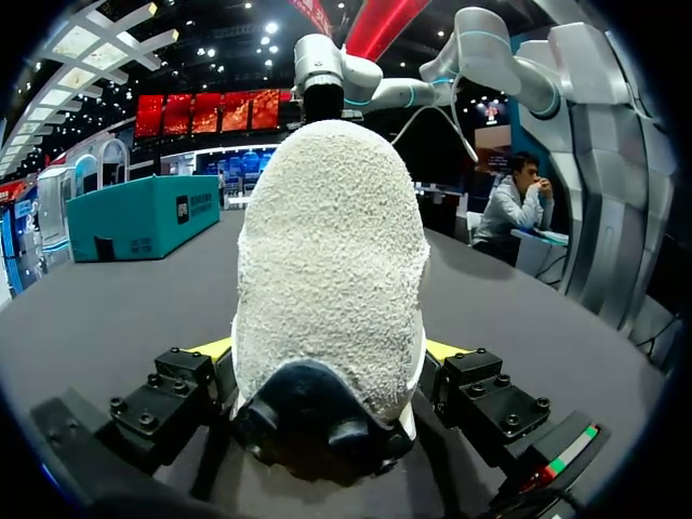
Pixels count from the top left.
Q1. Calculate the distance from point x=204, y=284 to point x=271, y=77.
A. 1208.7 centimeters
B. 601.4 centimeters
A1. B

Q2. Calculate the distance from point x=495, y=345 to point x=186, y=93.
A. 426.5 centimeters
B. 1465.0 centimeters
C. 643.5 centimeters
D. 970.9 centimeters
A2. C

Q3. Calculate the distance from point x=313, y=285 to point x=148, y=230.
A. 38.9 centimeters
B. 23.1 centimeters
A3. A

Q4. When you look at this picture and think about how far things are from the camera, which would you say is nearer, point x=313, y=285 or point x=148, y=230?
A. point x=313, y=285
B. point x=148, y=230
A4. A

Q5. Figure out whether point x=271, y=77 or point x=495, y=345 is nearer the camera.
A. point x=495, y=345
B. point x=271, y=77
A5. A

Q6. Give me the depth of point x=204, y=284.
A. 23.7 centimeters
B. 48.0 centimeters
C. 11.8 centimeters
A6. A

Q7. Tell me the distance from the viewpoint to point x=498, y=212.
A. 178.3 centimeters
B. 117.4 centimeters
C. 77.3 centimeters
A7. B

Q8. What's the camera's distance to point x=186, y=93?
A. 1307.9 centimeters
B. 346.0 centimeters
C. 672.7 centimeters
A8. B

